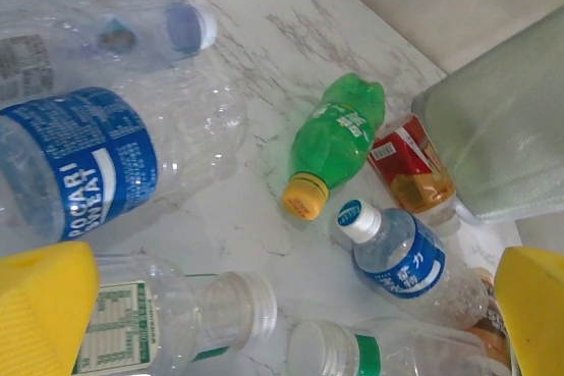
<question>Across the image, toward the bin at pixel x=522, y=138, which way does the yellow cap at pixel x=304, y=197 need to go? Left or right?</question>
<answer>Right.</answer>
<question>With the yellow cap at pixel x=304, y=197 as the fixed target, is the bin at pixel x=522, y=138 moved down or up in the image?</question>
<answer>Down.</answer>
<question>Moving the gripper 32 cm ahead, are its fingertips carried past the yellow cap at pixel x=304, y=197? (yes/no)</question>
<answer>Yes.</answer>
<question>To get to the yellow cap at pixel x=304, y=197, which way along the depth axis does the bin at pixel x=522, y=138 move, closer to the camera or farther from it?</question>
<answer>Closer.</answer>
